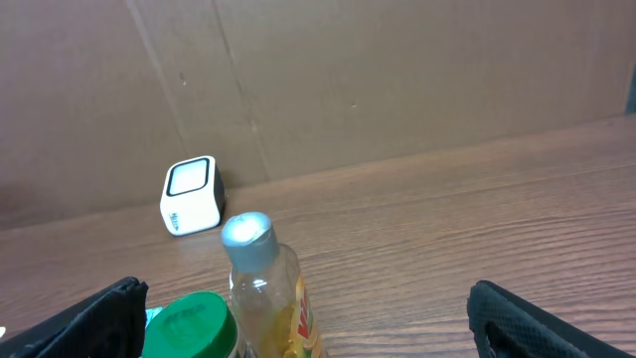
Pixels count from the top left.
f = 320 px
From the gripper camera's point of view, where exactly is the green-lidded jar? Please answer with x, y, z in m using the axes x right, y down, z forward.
[-0.089, 0.111, 0.235]
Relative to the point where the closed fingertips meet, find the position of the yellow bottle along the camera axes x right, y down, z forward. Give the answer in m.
[-0.026, 0.037, 0.098]
